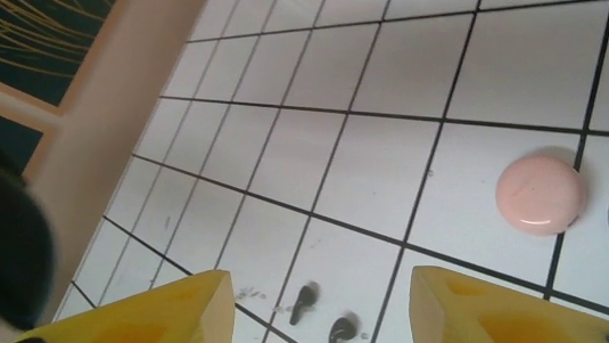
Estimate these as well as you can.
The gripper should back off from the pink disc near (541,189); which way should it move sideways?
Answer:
left
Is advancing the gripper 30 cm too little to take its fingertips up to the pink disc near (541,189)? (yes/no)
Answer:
no
